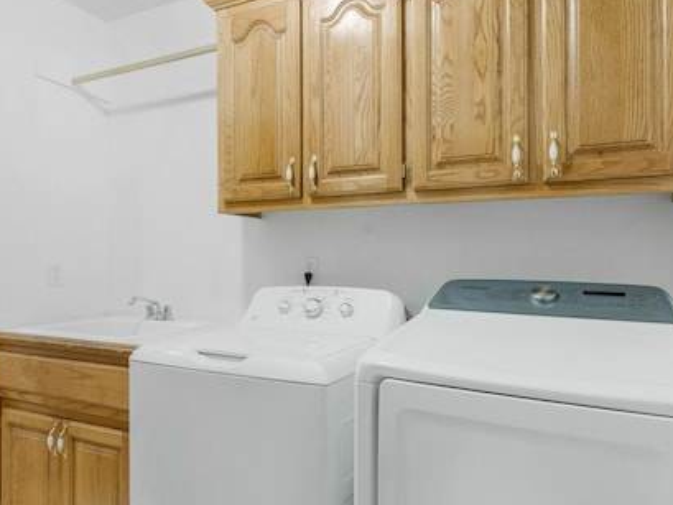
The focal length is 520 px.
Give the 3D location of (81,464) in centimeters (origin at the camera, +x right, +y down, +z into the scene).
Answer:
(-96, 79, 188)

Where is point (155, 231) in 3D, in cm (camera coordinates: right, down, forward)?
(-92, -11, 257)

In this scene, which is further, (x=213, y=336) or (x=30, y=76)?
(x=30, y=76)

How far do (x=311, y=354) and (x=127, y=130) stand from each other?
1.86m

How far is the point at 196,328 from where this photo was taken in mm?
2266

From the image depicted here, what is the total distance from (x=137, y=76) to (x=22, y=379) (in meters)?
1.57

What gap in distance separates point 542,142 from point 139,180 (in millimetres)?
1944

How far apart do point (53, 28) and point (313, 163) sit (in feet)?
5.27

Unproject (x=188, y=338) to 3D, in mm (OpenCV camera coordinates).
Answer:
(-485, 278, 1663)

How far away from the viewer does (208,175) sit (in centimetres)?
243

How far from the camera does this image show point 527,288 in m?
1.53

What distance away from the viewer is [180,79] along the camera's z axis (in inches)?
98.8

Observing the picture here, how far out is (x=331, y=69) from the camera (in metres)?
1.80

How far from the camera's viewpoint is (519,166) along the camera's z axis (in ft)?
5.03

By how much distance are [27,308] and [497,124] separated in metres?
2.10

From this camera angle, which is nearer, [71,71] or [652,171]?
[652,171]

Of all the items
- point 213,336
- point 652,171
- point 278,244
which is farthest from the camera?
point 278,244

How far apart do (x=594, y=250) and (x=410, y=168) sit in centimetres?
67

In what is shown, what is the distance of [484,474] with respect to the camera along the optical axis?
912mm

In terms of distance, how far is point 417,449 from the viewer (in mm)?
968

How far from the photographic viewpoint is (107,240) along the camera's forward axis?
2.64 meters

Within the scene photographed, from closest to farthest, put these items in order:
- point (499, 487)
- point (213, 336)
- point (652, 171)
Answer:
point (499, 487) → point (652, 171) → point (213, 336)

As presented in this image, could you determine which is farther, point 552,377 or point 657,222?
point 657,222
